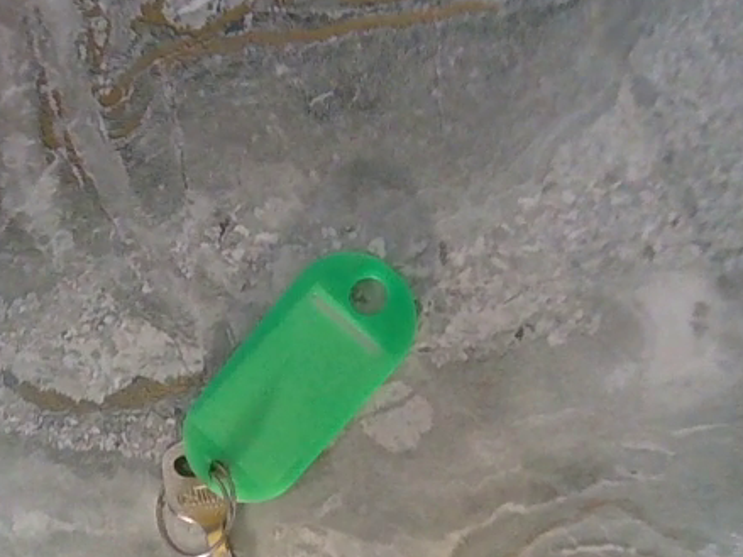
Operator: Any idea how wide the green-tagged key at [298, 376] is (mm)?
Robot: around 22 mm
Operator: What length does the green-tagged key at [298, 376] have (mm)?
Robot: around 48 mm
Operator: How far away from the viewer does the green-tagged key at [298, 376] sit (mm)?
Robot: around 110 mm
